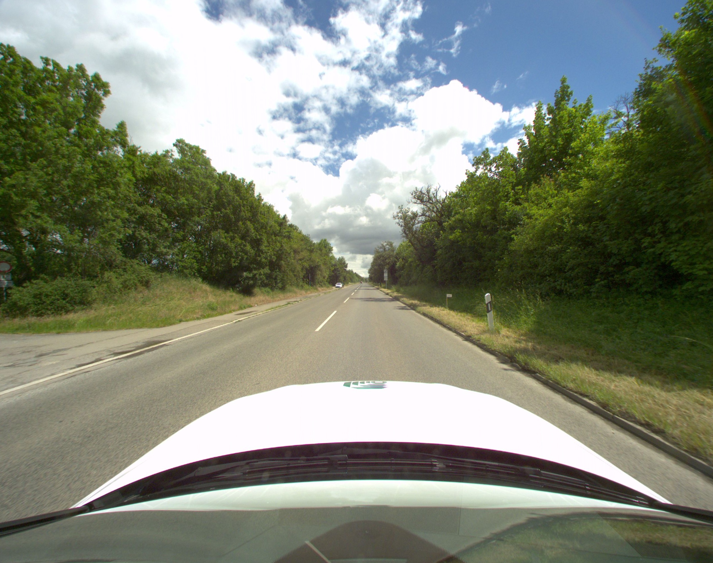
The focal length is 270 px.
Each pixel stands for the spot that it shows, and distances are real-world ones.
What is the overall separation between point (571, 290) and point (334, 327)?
816 centimetres

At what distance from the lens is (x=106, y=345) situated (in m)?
7.73

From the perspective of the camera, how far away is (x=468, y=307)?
1369cm

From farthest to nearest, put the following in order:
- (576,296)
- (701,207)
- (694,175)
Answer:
(576,296), (694,175), (701,207)

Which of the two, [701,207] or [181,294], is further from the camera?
[181,294]

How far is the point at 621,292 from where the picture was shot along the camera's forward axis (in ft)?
25.9

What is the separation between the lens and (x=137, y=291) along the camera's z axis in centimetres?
1431

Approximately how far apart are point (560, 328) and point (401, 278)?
37927 mm

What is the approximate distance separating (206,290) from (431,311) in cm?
1466

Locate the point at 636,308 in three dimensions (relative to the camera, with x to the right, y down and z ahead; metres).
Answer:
(7.08, 0.71, 6.85)

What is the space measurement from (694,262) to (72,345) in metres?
15.8

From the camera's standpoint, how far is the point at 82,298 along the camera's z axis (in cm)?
1227

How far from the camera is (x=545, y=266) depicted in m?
9.75

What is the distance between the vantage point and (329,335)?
24.9 feet

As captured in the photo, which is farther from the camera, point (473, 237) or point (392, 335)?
point (473, 237)

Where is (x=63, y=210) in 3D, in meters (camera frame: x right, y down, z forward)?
(-15.29, -3.53, 13.67)

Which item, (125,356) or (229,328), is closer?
(125,356)

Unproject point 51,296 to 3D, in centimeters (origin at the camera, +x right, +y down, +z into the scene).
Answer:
(-1336, 71, 1148)

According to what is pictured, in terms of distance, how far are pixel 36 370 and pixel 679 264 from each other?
14.0 metres

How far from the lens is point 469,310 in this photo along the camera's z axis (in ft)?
43.6

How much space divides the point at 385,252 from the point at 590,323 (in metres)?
46.0

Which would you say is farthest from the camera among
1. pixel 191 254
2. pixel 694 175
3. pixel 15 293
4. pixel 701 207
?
pixel 191 254

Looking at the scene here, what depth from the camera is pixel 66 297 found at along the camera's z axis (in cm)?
1175
